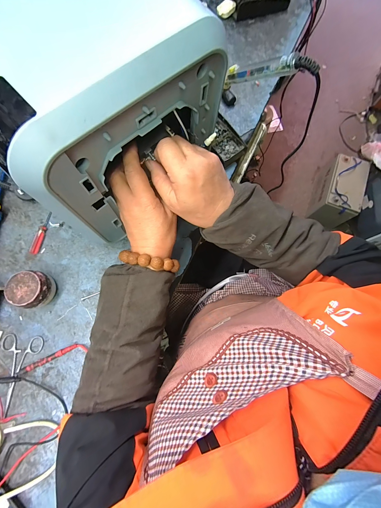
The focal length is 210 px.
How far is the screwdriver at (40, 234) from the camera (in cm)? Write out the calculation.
Edge pixels: (50, 212), (33, 255)
Physical size across the view ≈ 8.9 cm
Size in the image = √((50 - 33)² + (255 - 212)²) = 46 px
Depth = focal length × physical size / size in the image = 210 × 8.9 / 46 = 40.6 cm
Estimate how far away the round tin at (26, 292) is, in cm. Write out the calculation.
Edge pixels: (3, 290), (56, 290)
Physical size across the view ≈ 9.3 cm
Size in the image = 56 - 3 = 53 px
Depth = focal length × physical size / size in the image = 210 × 9.3 / 53 = 36.8 cm
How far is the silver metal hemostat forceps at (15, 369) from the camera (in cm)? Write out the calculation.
Edge pixels: (44, 339), (5, 412)
Physical size across the view ≈ 14.0 cm
Size in the image = √((44 - 5)² + (412 - 339)²) = 83 px
Depth = focal length × physical size / size in the image = 210 × 14.0 / 83 = 35.4 cm
